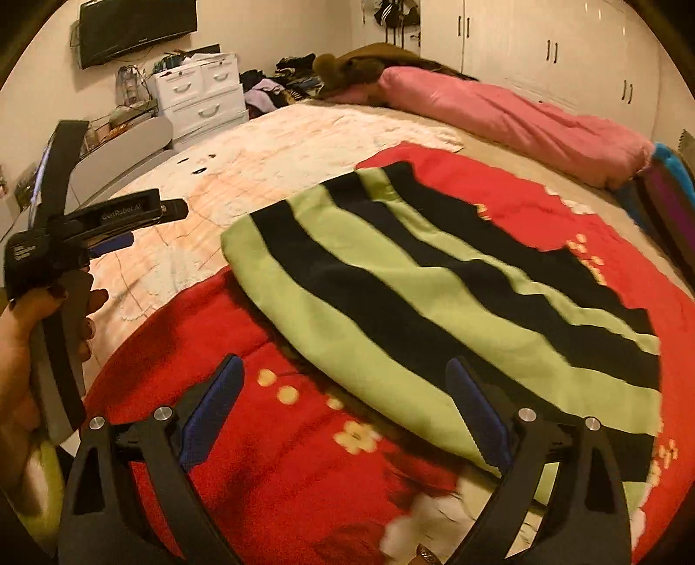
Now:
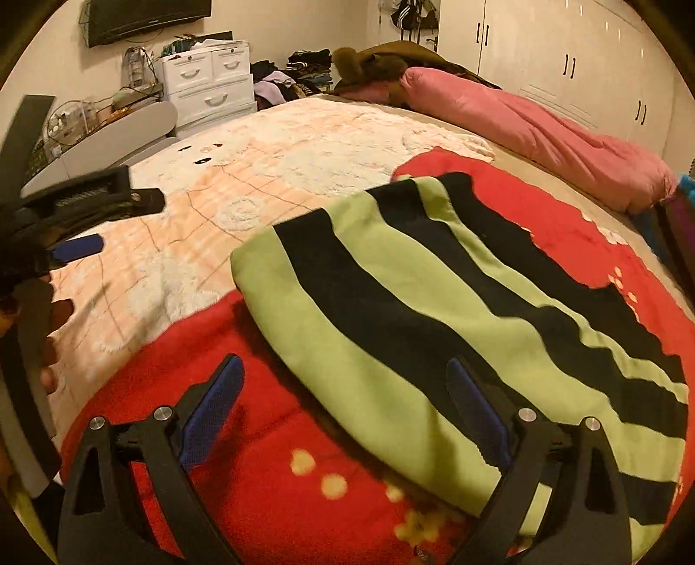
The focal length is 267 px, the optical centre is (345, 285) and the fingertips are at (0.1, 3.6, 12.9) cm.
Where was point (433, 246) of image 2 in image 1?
[372, 219]
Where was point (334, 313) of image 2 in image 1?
[293, 271]
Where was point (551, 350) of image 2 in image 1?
[481, 297]
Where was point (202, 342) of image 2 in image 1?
[200, 303]
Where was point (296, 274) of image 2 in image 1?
[267, 247]
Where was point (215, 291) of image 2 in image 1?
[212, 269]
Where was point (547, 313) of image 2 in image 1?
[474, 265]
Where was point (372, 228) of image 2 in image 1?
[325, 210]
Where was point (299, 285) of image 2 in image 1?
[269, 254]
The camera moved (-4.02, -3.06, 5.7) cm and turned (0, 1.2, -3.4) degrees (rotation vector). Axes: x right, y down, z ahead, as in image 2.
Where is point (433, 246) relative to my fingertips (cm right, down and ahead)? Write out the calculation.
In image 1: (372, 219)
Lens distortion: small
With the camera's turn undone = (372, 219) rotated by (0, -1.2, 3.4) degrees = (370, 221)
Disparity in x = 370 − 433 = -63 px
Pixels from centre = 370 − 345 = 25 px
Depth = (focal length × move right − pixels from centre × move ahead) / disparity = (267 × (-4.02) − 25 × 5.7) / (-63) = (-1073.34 − 142.5) / (-63) = -1215.84 / (-63) = 19.3 cm
Right of the camera ≈ 6.7 cm
Down from the camera ≈ -3.0 cm
Offset = (right, down, depth) − fingertips = (6.7, -3.0, 19.3) − (0.1, 3.6, 12.9) = (6.6, -6.6, 6.4) cm
Between the fingers? no
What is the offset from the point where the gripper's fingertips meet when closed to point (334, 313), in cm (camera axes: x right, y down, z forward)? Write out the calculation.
In image 1: (293, 271)
Lens distortion: small
With the camera's turn undone = (293, 271) rotated by (0, -1.2, 3.4) degrees = (288, 268)
Disparity in x = 288 − 334 = -46 px
Pixels from centre = 288 − 345 = -57 px
Depth = (focal length × move right − pixels from centre × move ahead) / disparity = (267 × (-4.02) − (-57) × 5.7) / (-46) = (-1073.34 − (-324.9)) / (-46) = -748.44 / (-46) = 16.3 cm
Right of the camera = (x − centre x) × depth / focal length = (334 − 345) × 16.3 / 267 = -0.7 cm
Down from the camera = (y − centre y) × depth / focal length = (313 − 285) × 16.3 / 267 = 1.7 cm
Offset = (right, down, depth) − fingertips = (-0.7, 1.7, 16.3) − (0.1, 3.6, 12.9) = (-0.8, -1.9, 3.4) cm
Between the fingers? no
